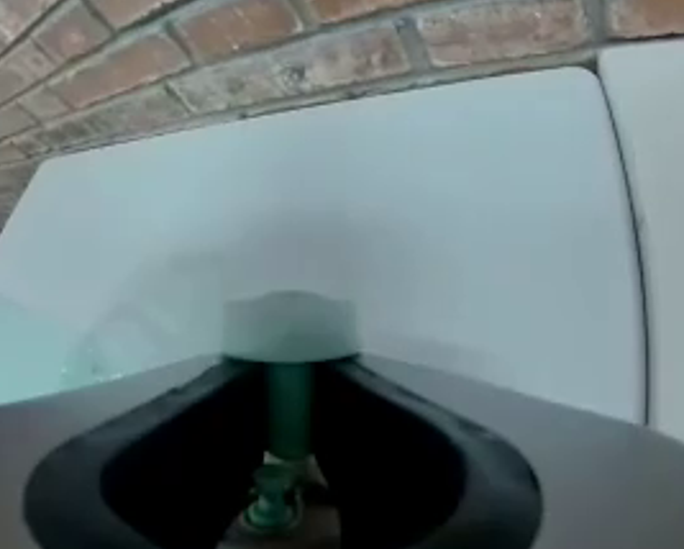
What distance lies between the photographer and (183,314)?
0.294 meters

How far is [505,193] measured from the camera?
0.222 metres

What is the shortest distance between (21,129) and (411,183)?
62.8cm

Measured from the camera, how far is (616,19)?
0.182 m

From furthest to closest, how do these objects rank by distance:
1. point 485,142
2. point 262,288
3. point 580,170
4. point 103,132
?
point 103,132 > point 262,288 > point 485,142 > point 580,170

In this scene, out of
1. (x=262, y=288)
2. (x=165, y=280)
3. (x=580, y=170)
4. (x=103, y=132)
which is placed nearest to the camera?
(x=580, y=170)

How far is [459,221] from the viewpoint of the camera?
23.0 cm

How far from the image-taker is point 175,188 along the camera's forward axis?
1.153ft

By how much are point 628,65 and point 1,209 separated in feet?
5.559

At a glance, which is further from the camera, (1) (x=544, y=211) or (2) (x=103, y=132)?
(2) (x=103, y=132)

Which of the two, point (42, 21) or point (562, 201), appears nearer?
point (562, 201)

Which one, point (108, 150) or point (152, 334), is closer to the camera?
point (152, 334)

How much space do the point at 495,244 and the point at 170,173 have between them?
0.315 m

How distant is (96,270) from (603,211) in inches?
16.89

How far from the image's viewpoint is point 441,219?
236 millimetres

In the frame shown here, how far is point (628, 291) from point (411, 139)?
6.49 inches

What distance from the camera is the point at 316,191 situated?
0.282 metres

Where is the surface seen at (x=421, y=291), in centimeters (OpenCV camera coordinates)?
(4.6, 1.0, 22.8)

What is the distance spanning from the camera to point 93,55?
0.288 meters

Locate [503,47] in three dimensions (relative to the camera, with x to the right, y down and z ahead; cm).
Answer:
(11.4, -14.5, 22.2)

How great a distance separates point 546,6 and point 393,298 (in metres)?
0.201

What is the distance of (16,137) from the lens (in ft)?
1.648

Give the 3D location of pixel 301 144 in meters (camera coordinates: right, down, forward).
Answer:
(-0.033, -0.106, 0.305)
